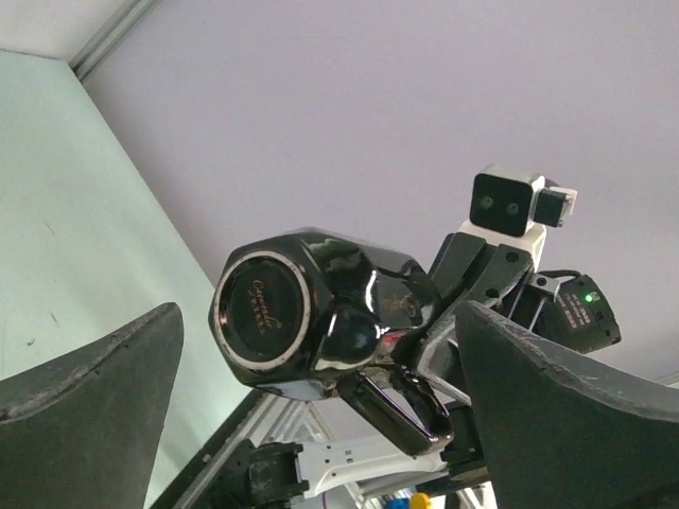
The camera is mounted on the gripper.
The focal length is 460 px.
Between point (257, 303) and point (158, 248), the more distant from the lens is point (158, 248).
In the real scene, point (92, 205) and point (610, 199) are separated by 82.2 centimeters, point to point.
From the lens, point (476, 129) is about 73.4 centimeters away.
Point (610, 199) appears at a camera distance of 71.5 centimeters.
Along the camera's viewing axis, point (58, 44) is 80.1 centimeters out.
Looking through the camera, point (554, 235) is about 75.5 centimeters away.
